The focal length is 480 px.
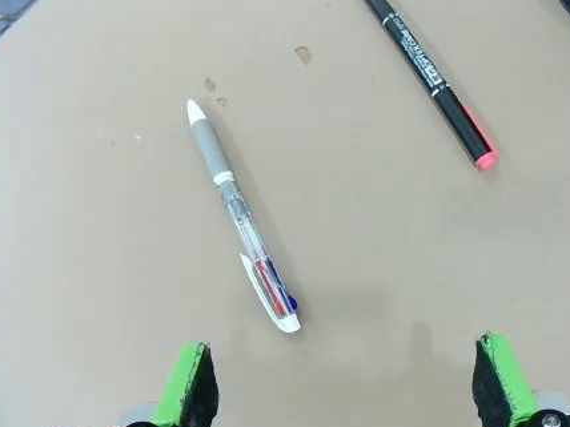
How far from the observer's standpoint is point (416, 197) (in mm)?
243

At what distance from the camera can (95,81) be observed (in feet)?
0.982

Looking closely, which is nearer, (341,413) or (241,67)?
(341,413)

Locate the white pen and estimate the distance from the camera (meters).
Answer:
(243, 214), 0.257 meters

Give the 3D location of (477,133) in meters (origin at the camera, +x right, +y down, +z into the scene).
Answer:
(0.098, -0.041, 0.231)

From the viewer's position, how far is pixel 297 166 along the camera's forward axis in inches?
10.24

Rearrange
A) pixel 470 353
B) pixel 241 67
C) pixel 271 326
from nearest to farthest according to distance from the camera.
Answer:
pixel 470 353 → pixel 271 326 → pixel 241 67

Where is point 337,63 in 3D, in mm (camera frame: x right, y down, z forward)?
(29, -85, 262)

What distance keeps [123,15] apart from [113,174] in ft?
0.370

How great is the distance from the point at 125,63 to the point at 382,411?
0.857 ft

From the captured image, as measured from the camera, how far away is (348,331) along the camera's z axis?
0.795ft

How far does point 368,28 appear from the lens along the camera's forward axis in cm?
26.1

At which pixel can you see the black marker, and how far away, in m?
(425, 69), 0.243 m

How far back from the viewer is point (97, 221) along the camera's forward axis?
0.285m

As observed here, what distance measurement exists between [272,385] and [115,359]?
9.9 cm

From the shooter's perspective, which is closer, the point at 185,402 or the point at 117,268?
the point at 185,402

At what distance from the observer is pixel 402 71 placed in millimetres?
253

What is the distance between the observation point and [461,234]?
0.235m
